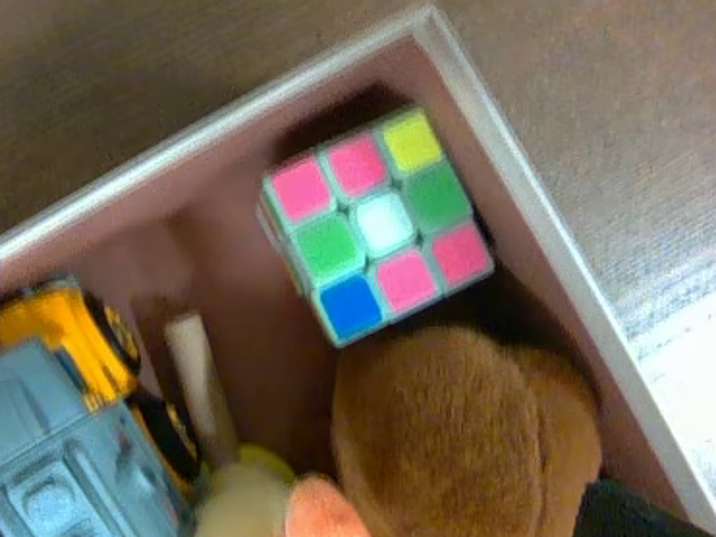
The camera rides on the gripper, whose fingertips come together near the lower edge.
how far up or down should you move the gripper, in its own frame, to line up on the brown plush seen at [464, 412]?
down by 34 millimeters

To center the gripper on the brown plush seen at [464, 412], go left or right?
right

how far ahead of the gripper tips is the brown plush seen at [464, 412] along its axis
approximately 72 millimeters

